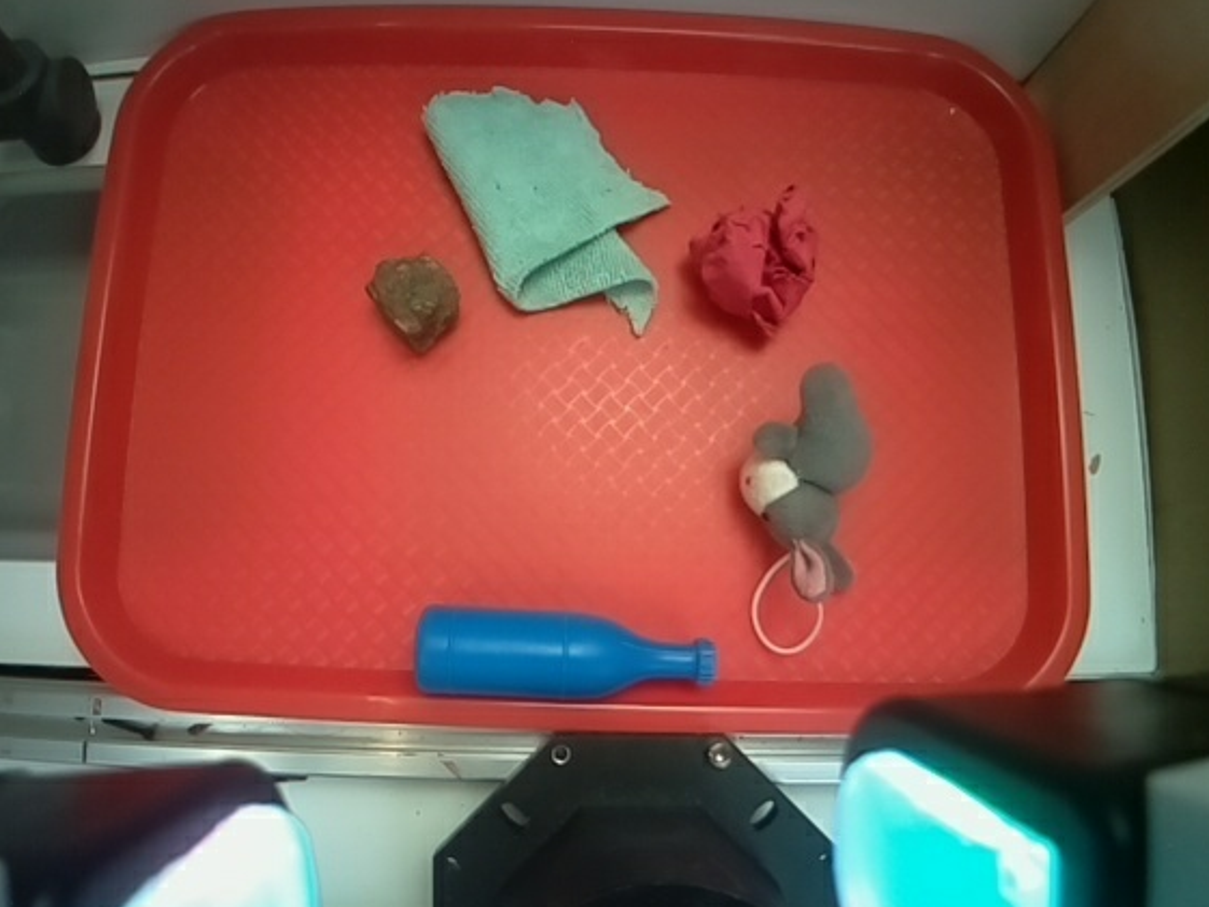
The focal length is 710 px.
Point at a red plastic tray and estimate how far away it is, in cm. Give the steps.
Position in the image: (358, 552)
Endpoints: (83, 354), (1076, 387)
Size in the image = √((1076 - 83)² + (387 - 354)²) = 994 px
Real size ≈ 39.2 cm
Distance from the camera = focal length · real size / size in the image = 710 · 39.2 / 994 = 28.0 cm
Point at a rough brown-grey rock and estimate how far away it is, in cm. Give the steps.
Position in the image: (414, 302)
Endpoints: (385, 261), (448, 332)
Size in the image = √((448 - 385)² + (332 - 261)²) = 95 px
Real size ≈ 3.4 cm
Distance from the camera = focal length · real size / size in the image = 710 · 3.4 / 95 = 25.4 cm
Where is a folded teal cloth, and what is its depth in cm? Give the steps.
Position in the image: (542, 201)
Endpoints: (519, 308), (561, 103)
Size in the image = √((561 - 519)² + (308 - 103)²) = 209 px
Real size ≈ 8.6 cm
Distance from the camera = focal length · real size / size in the image = 710 · 8.6 / 209 = 29.2 cm
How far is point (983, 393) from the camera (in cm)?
28.2
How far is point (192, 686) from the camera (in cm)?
25.9
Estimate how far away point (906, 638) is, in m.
0.273
